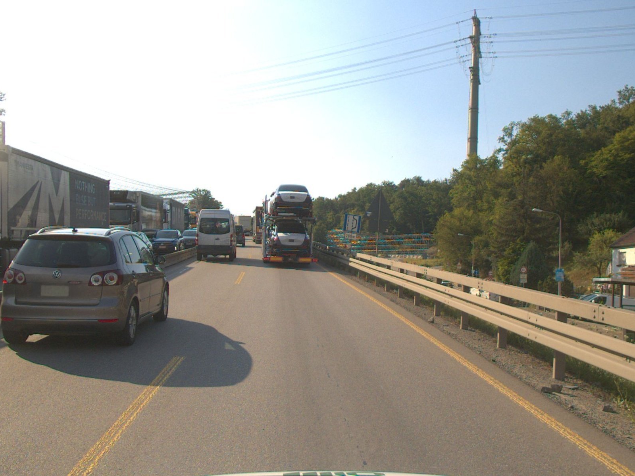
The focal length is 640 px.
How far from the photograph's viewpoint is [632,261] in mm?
57137

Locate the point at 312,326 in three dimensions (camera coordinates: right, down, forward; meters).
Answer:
(-0.09, 1.46, 11.16)

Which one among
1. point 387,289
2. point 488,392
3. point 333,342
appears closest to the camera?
point 488,392

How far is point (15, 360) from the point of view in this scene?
25.0ft

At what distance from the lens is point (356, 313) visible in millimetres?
13125

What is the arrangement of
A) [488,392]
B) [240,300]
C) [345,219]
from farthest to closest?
[345,219] > [240,300] > [488,392]

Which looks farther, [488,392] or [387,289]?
[387,289]

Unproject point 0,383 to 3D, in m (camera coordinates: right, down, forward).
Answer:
(-3.31, 1.45, 6.61)

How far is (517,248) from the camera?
64.6 m

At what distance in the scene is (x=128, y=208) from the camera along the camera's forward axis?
38461 mm

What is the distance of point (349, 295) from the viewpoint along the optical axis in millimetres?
16939

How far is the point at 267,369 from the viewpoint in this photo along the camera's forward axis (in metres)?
7.42

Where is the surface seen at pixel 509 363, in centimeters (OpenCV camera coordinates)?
(249, 156, 839)

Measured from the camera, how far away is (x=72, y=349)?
8.36m

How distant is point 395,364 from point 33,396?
4.11 m

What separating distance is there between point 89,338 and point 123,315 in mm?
721

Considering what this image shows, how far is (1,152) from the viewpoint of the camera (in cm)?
1998

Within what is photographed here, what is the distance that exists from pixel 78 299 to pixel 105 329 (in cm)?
47

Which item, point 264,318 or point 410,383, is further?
point 264,318

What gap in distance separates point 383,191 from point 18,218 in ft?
41.6

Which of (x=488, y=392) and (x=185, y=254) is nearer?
(x=488, y=392)

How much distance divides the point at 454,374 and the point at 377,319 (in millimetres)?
4722

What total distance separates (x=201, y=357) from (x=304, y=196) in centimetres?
2144
